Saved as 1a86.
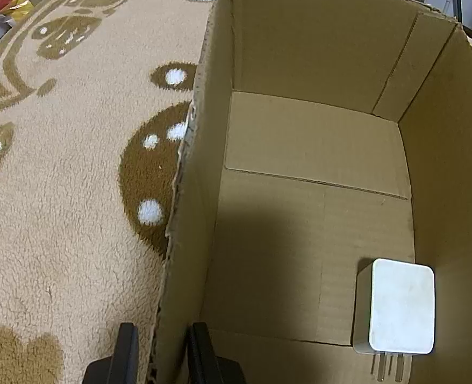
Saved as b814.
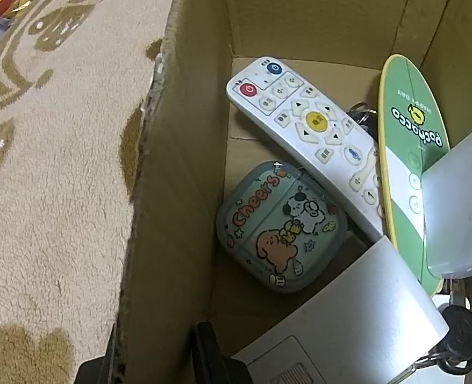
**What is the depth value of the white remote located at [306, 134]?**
15.1 cm

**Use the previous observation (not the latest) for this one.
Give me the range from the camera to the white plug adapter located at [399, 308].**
16.0 cm

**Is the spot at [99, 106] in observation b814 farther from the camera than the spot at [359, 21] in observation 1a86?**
yes

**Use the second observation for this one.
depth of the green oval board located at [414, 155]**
14.7 cm

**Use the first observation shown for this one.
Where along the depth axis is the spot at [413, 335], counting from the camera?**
15.2 cm

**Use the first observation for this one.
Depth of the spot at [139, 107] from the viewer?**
24.4 cm

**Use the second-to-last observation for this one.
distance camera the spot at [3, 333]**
16.1 cm

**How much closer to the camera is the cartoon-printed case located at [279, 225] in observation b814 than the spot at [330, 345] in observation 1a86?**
2.2 cm

